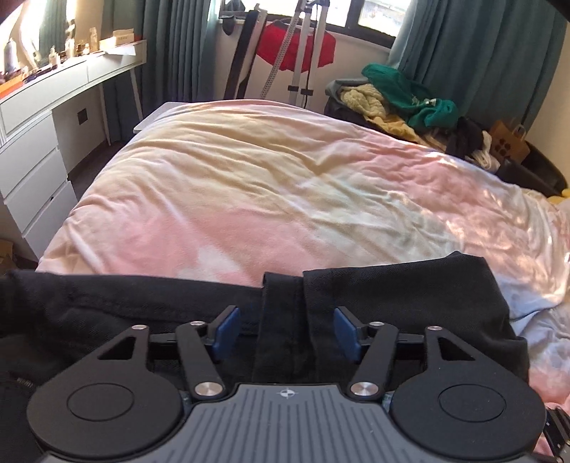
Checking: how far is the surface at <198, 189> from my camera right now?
The camera is separated from the surface at <198, 189> by 13 in.

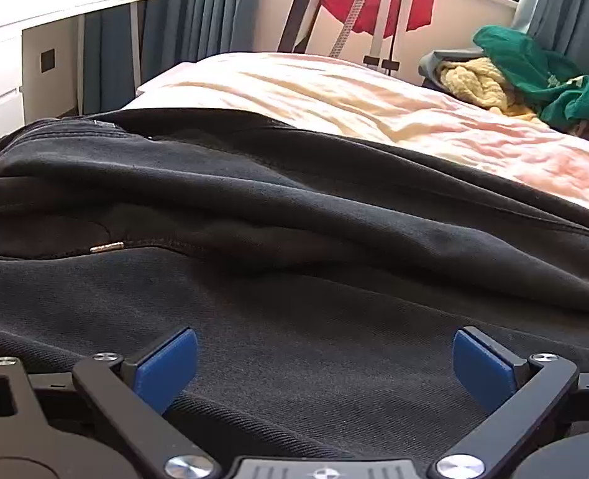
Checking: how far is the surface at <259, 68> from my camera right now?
The camera is separated from the surface at <259, 68> by 27 in.

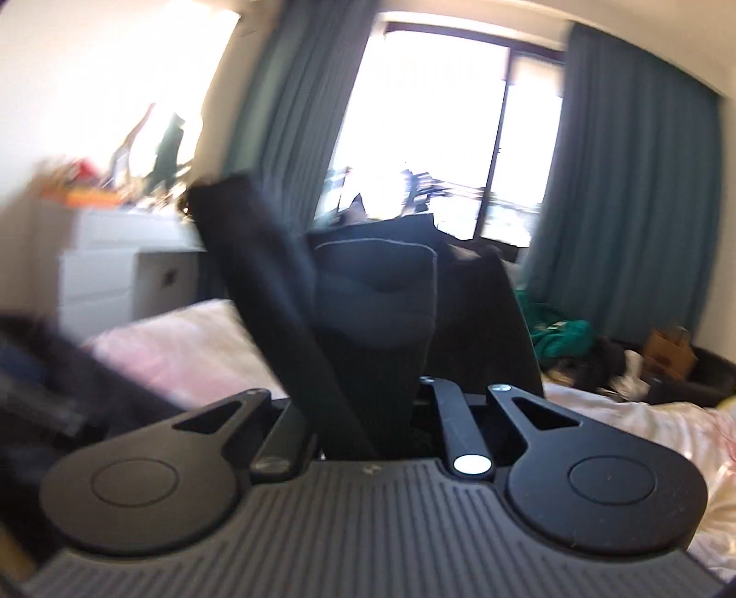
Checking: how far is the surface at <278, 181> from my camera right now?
The camera is separated from the surface at <278, 181> by 76 in.

